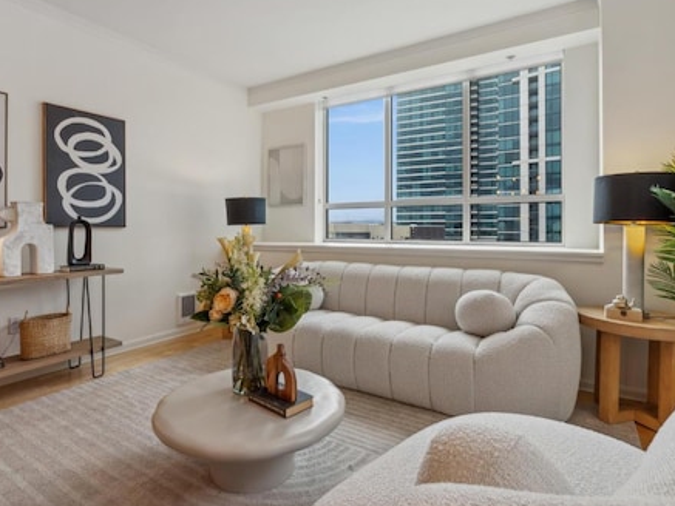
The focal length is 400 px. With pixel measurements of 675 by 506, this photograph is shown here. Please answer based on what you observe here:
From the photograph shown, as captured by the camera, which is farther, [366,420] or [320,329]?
[320,329]

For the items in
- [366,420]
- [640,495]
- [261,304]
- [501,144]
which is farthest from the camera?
[501,144]

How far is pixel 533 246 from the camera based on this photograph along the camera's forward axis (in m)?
3.56

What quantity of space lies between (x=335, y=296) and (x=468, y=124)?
83.3 inches

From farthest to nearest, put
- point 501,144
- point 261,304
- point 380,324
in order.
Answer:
1. point 501,144
2. point 380,324
3. point 261,304

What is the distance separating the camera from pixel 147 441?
2.10m

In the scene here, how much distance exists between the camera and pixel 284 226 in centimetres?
492

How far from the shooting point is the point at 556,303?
246 centimetres

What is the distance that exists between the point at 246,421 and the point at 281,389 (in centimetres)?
19

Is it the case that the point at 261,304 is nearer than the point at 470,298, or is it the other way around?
the point at 261,304

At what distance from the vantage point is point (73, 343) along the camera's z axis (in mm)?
3108

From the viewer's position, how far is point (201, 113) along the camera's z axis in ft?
13.8

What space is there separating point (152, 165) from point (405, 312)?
2712 mm

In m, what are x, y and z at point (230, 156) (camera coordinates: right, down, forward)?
(-1.26, -1.14, 4.62)

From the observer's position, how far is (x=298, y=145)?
15.7 ft

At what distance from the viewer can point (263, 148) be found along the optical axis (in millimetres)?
5042

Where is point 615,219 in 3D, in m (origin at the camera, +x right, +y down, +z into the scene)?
(1.52, -0.19, 2.27)

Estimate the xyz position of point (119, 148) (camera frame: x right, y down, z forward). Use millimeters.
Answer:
(-1933, -929, 3430)

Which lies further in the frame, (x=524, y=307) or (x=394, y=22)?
(x=394, y=22)

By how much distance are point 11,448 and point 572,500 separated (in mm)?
2523

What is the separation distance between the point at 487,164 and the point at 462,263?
109cm

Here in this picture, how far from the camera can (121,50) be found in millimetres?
3404

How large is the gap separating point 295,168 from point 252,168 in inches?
22.6
